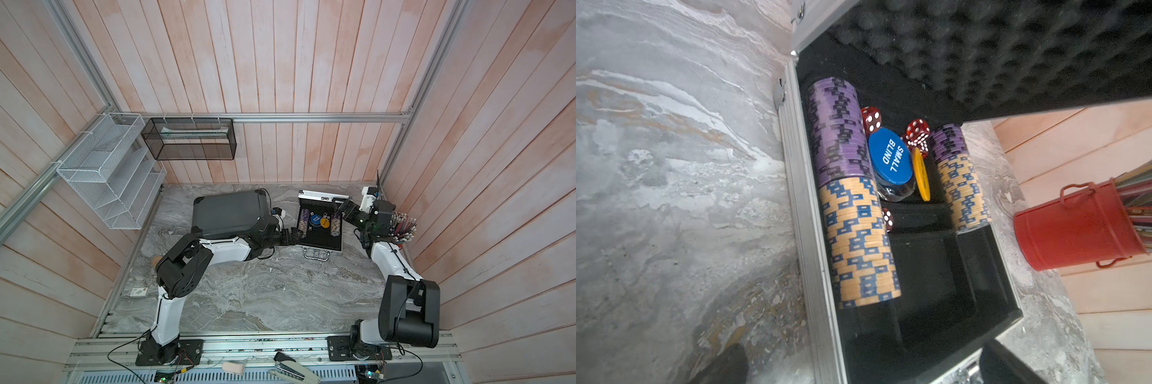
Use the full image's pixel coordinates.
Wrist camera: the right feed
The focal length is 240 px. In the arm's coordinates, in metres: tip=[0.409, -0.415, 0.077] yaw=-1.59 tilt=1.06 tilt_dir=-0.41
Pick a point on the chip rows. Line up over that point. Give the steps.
Chip rows: pixel (854, 204)
Spot straight below the gripper: (837, 351)
Error right in the image ≈ -0.001 m
Error up in the image ≈ 0.066 m
Image right, in the arm's axes = (cos(yaw), sin(yaw)) = (cos(-1.59), sin(-1.59)) = (-0.019, -1.000)
Image up, in the arm's axes = (-sin(yaw), cos(yaw)) = (1.000, -0.019)
Move = error right × image right + error up × image up = -0.001 × (-0.019, -1.000) + 0.066 × (1.000, -0.019) = (0.066, 0.000) m
New position = tip + move = (0.409, -0.415) + (0.066, 0.000) = (0.475, -0.415) m
Length of the move = √(0.066² + 0.000²) = 0.066 m
Already lined up (within 0.02 m)? 0.066 ≥ 0.02, so no
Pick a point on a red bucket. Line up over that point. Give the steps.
Red bucket: pixel (1076, 226)
Spot straight below the gripper: (837, 351)
Error right in the image ≈ 0.314 m
Error up in the image ≈ 0.127 m
Image right, in the arm's axes = (cos(yaw), sin(yaw)) = (cos(-1.59), sin(-1.59)) = (-0.019, -1.000)
Image up, in the arm's axes = (-sin(yaw), cos(yaw)) = (1.000, -0.019)
Move = error right × image right + error up × image up = 0.314 × (-0.019, -1.000) + 0.127 × (1.000, -0.019) = (0.121, -0.316) m
New position = tip + move = (0.409, -0.415) + (0.121, -0.316) = (0.530, -0.731) m
Length of the move = √(0.121² + (-0.316)²) = 0.338 m
Already lined up (within 0.02 m)? 0.338 ≥ 0.02, so no
